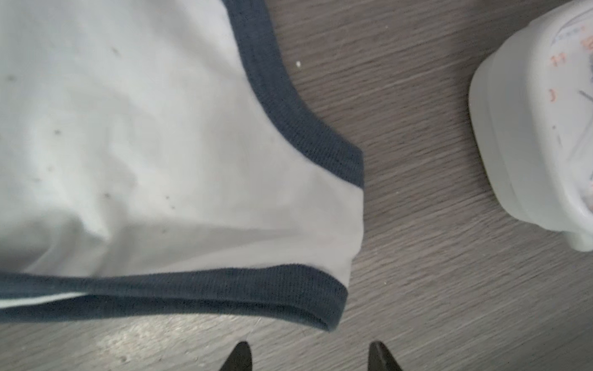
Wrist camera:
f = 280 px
### In this picture, how far from the camera is the spot at column 212, row 96? Roughly is fine.
124 millimeters

### Report the depth value at the spot at column 135, row 16. Roughly is fine.
117 millimeters

### Is the spot at column 85, row 299 in excess of 50 millimeters from the lens? Return a boolean.
true

### What distance is the spot at column 25, row 224 from the camera at? Roughly is fine.
122 millimeters

### How far apart are the spot at column 212, row 96 and the spot at column 85, row 299 in real space, point to point? Roughly is fine.
97 millimeters

### Depth of the spot at column 90, row 358 from the viewer? Roughly is fine.
136 millimeters

